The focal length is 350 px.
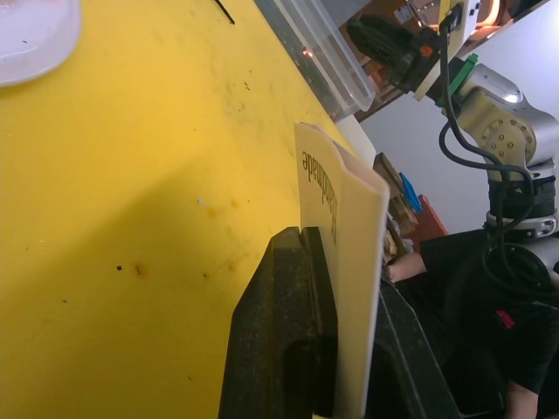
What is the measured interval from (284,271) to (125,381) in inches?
1.97

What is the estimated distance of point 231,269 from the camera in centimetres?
13.3

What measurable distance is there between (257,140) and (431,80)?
21.1 centimetres

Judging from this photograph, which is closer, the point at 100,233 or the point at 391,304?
the point at 391,304

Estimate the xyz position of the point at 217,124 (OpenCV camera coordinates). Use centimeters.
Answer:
(-3.3, -4.5, 17.6)

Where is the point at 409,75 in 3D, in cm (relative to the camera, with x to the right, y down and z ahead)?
(12.2, -13.1, 32.8)

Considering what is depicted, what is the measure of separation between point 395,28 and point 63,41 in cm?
30.3

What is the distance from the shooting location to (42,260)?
0.267 ft

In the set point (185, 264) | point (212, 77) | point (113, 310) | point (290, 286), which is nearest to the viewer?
point (290, 286)

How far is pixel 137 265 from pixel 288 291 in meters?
0.056

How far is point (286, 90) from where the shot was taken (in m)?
0.298

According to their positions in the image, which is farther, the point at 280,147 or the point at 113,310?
the point at 280,147

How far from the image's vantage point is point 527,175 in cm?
32.6

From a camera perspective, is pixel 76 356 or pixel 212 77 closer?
pixel 76 356

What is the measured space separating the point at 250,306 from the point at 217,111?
0.140 m

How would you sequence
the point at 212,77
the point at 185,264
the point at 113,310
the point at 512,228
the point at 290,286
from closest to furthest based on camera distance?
the point at 290,286
the point at 113,310
the point at 185,264
the point at 212,77
the point at 512,228

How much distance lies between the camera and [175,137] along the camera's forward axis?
143 millimetres

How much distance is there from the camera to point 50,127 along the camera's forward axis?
0.100m

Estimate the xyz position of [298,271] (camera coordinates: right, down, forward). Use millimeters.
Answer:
(3, 12, 69)

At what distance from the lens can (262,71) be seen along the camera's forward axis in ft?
0.874

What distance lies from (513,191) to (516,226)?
3.7 cm

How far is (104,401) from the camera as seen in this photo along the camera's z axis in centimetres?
7.8

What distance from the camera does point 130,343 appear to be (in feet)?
0.289
